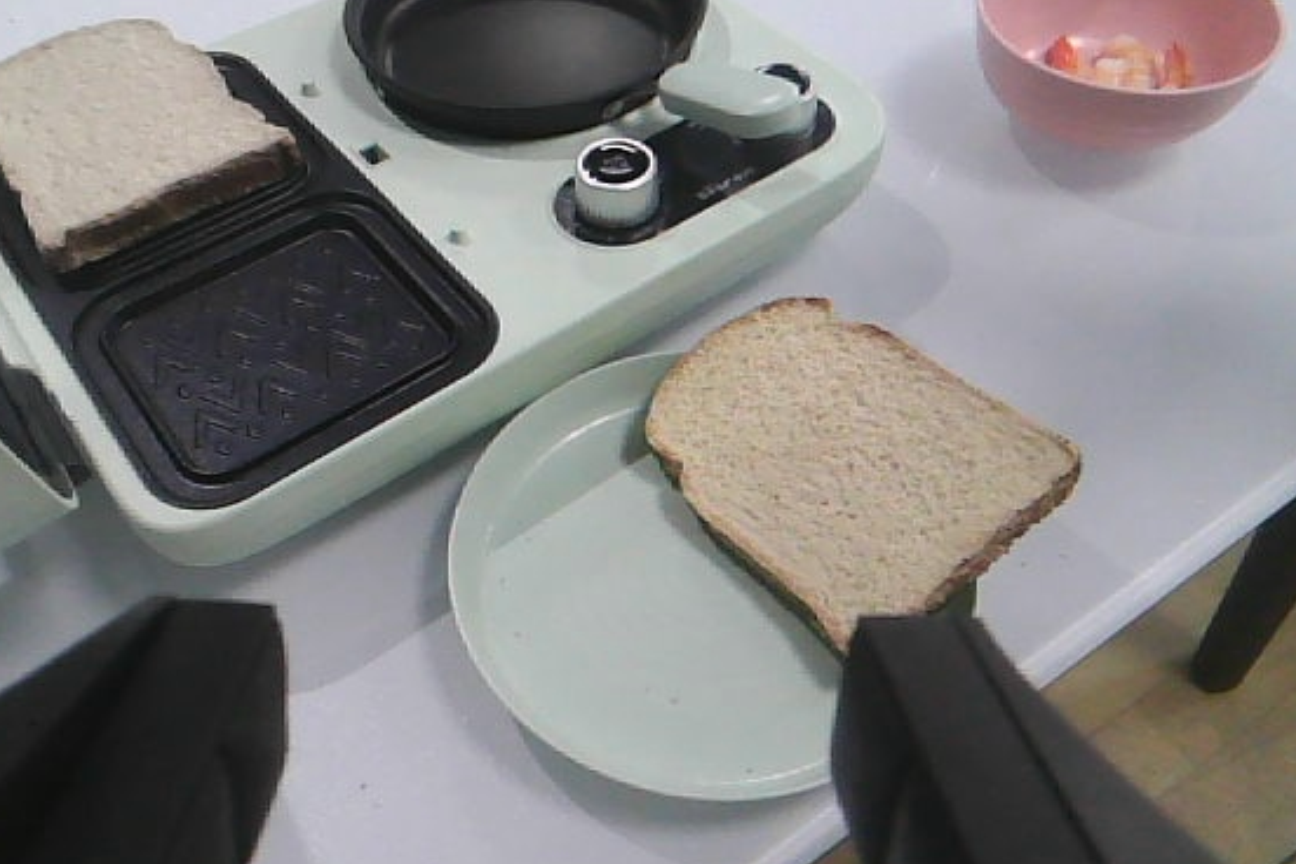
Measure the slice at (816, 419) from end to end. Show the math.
Real span: about 13.6 cm
Opposite edges: (719, 329), (983, 572)
Span in pixels = sqrt((983 - 719)^2 + (572 - 329)^2) = 359 px
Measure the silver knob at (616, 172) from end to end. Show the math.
Real span: about 3.6 cm
Opposite edges: (616, 137), (616, 226)
Span in pixels = 226 - 137 = 89 px
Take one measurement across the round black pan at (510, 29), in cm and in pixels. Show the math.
Real span: about 15.9 cm
Opposite edges: (346, 28), (698, 28)
Span in pixels = 698 - 346 = 352 px
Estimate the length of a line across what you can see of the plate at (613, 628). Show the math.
Real span: about 16.2 cm
Opposite edges: (523, 411), (729, 799)
Span in pixels = sqrt((729 - 523)^2 + (799 - 411)^2) = 439 px
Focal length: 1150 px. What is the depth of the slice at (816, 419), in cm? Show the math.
Depth = focal length * real span / span in pixels = 1150 * 13.6 / 359 = 43.6 cm
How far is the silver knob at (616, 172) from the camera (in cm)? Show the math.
Depth = focal length * real span / span in pixels = 1150 * 3.6 / 89 = 46.5 cm
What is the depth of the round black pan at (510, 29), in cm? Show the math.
Depth = focal length * real span / span in pixels = 1150 * 15.9 / 352 = 51.9 cm
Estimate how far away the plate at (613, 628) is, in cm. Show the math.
Depth = focal length * real span / span in pixels = 1150 * 16.2 / 439 = 42.4 cm
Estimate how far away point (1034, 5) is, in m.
0.578
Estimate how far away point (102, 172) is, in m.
0.470
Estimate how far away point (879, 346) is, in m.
0.444
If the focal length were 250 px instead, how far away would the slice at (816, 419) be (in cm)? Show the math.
Depth = focal length * real span / span in pixels = 250 * 13.6 / 359 = 9.5 cm
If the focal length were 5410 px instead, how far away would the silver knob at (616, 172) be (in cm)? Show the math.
Depth = focal length * real span / span in pixels = 5410 * 3.6 / 89 = 218.8 cm
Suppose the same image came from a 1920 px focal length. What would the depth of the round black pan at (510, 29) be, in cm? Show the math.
Depth = focal length * real span / span in pixels = 1920 * 15.9 / 352 = 86.7 cm
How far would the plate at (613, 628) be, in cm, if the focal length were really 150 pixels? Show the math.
Depth = focal length * real span / span in pixels = 150 * 16.2 / 439 = 5.5 cm
